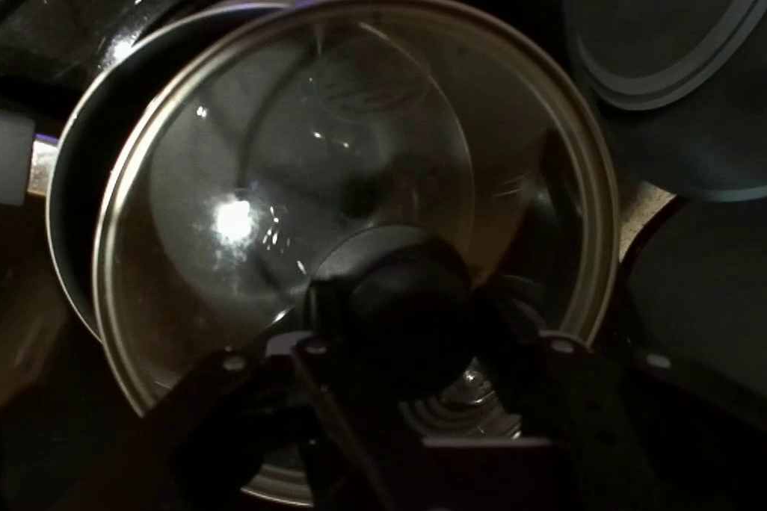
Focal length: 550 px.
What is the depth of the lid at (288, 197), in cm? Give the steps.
Actual size ≈ 17.4 cm
Edge pixels: (100, 227), (604, 147)
Apparent size = √((604 - 100)² + (227 - 147)²) = 510 px
Distance = focal length · actual size / apparent size = 550 · 17.4 / 510 = 18.8 cm
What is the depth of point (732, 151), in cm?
36.0
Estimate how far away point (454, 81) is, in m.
0.19
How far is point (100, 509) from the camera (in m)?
0.08
